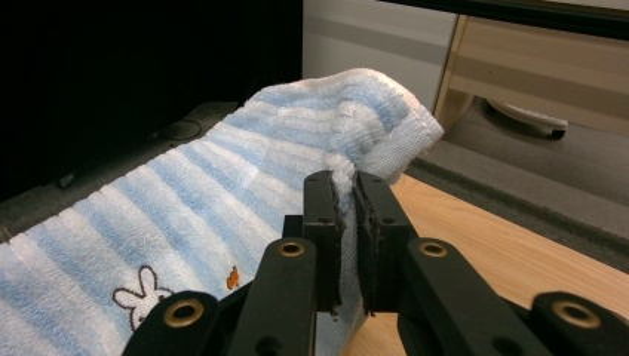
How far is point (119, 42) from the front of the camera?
44.71 inches

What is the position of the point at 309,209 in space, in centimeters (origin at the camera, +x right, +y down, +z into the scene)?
(-0.1, 0.9, 8.6)

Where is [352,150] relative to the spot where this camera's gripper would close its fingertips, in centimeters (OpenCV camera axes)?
(0.6, -1.7, 1.7)

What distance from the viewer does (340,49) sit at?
4.660ft

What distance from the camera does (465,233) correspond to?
387mm

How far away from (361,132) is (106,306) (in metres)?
0.115

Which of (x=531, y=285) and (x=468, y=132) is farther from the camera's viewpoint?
(x=468, y=132)

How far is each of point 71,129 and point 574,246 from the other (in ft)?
5.922

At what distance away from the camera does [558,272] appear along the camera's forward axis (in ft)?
1.134

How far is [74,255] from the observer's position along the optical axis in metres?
0.119

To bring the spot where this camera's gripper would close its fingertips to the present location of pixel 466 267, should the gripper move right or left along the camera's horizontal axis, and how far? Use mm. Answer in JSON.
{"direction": "right", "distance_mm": 21}

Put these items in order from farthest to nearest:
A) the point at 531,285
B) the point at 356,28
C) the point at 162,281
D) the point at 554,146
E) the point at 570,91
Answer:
the point at 554,146 → the point at 356,28 → the point at 570,91 → the point at 531,285 → the point at 162,281

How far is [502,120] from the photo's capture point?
5.478 ft

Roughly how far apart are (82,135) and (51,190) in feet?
0.892

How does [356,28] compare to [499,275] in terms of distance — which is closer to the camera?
[499,275]

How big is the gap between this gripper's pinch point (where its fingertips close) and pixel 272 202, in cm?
4.4

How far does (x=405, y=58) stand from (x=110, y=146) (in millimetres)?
1244

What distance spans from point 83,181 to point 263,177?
146.2 centimetres

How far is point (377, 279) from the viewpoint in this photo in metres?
0.080

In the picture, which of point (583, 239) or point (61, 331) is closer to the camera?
point (61, 331)

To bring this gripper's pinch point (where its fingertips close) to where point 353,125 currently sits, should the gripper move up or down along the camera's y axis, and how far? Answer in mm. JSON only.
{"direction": "up", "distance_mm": 28}

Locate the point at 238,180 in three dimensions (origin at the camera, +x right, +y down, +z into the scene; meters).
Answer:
(-0.038, 0.001, 0.163)

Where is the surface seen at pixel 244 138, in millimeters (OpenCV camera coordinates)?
(-39, -22, 179)

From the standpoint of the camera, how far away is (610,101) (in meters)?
1.003

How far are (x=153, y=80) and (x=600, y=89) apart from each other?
5.186 ft

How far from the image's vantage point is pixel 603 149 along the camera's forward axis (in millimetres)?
1482

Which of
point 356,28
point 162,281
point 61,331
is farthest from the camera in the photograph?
point 356,28
